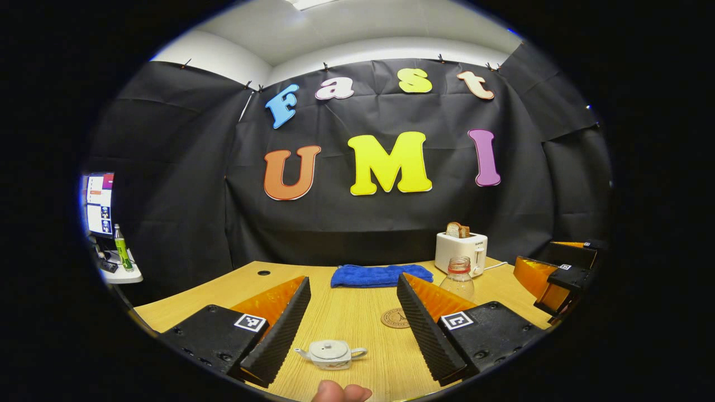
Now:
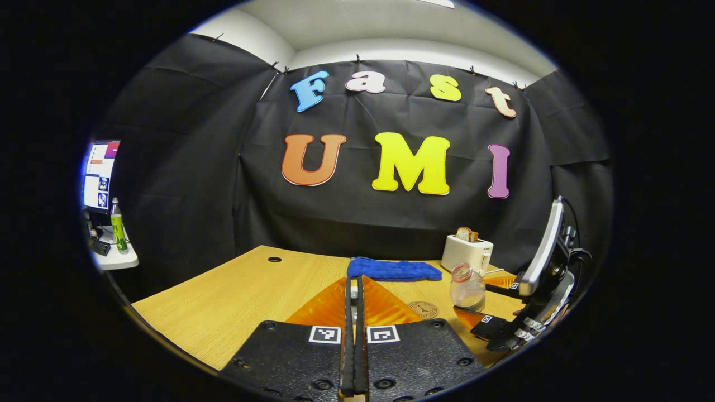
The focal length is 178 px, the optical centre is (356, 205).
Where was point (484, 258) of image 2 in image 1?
[478, 254]
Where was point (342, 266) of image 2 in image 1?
[327, 274]
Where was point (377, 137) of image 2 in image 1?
[350, 142]
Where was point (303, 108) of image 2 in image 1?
[278, 124]
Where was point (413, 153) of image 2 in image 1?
[388, 152]
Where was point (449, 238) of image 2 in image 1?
[439, 236]
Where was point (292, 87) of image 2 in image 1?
[267, 104]
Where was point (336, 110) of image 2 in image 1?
[309, 121]
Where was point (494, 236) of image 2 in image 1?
[492, 227]
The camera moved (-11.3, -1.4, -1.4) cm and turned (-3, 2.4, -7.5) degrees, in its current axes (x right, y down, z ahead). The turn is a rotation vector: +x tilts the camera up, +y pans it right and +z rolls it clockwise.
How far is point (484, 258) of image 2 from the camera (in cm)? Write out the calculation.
Match in image 1: (478, 254)
Lens distortion: too large to triangulate
Depth ≈ 48.3 cm
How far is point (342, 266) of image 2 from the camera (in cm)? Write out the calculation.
Match in image 1: (327, 274)
Lens distortion: too large to triangulate
Depth ≈ 65.8 cm
